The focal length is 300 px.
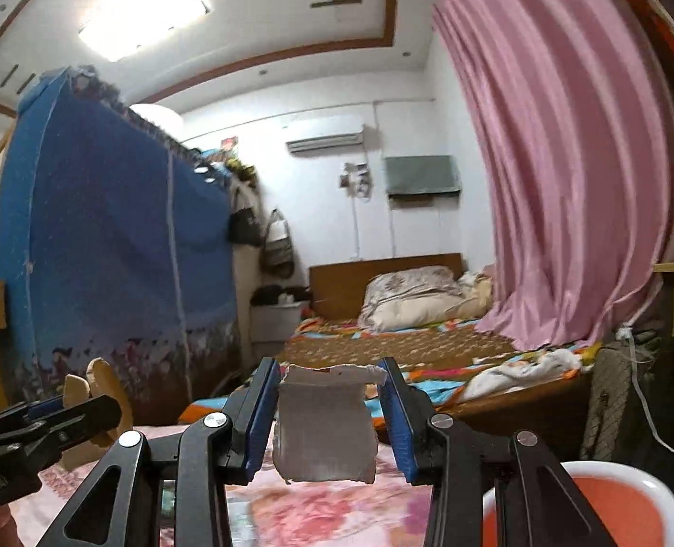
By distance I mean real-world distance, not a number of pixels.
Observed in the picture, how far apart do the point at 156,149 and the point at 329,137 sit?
1.821 metres

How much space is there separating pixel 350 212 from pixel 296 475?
270.3 cm

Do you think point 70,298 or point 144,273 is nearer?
point 70,298

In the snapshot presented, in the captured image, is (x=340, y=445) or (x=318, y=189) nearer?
(x=340, y=445)

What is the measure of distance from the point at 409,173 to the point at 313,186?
0.922 metres

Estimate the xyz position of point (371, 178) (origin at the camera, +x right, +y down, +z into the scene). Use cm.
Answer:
(33.4, -90.4, 269.8)

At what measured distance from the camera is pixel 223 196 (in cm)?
188.2

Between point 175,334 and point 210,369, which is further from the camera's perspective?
point 210,369

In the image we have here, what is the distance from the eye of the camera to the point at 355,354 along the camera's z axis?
136.9 cm

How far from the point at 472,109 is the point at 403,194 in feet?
3.880

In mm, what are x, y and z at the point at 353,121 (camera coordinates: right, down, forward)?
(168, -1487, 2603)

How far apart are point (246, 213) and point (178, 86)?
7.195ft

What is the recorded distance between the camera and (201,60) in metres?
2.328

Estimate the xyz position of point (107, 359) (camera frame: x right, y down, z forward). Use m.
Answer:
(-0.787, 0.287, 0.754)

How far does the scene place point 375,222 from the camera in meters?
2.680

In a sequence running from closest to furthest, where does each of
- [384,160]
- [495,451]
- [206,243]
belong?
[495,451] → [206,243] → [384,160]

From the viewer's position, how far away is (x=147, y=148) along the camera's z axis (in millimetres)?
1069

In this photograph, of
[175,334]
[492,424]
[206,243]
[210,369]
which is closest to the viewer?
[492,424]

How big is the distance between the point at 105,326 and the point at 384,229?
233.2 cm

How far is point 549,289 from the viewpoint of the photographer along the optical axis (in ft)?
3.396

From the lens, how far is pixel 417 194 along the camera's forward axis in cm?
260.5

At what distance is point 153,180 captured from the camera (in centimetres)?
111.6

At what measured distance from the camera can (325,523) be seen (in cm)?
18.8
